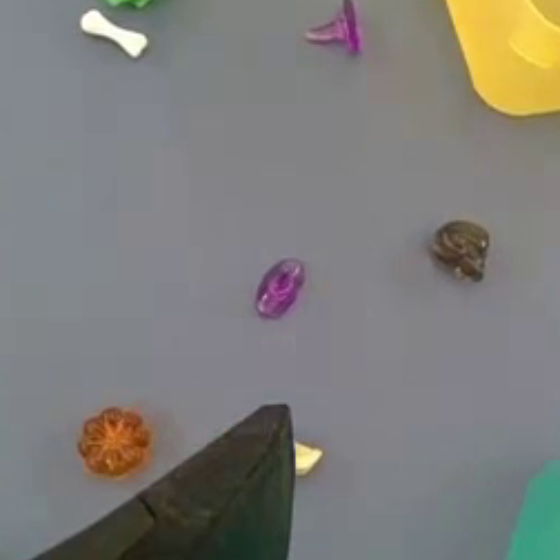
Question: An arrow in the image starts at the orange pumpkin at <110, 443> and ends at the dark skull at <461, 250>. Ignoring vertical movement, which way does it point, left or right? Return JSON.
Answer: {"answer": "right"}

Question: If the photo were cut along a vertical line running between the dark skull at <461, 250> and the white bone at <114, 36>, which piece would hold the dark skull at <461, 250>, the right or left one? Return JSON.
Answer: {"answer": "right"}

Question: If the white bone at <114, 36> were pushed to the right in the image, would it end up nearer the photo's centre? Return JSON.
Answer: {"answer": "yes"}

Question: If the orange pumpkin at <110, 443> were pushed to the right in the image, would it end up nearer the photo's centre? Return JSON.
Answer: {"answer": "yes"}

